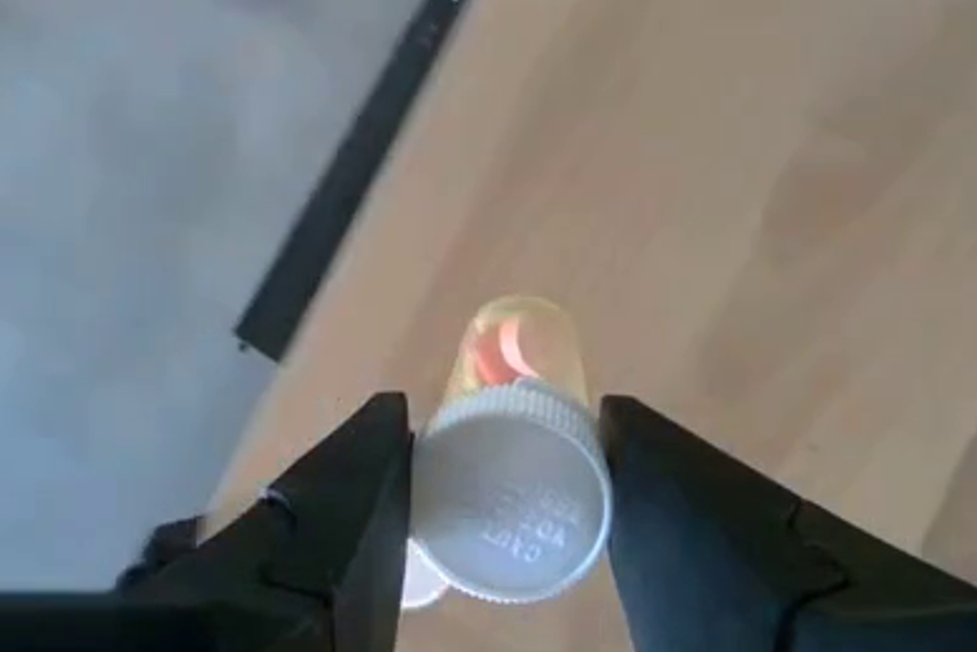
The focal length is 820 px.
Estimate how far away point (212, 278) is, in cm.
132.4
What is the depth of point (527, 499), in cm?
9.3
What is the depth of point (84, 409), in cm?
134.7
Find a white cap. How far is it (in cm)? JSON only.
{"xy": [514, 484], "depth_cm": 9.3}
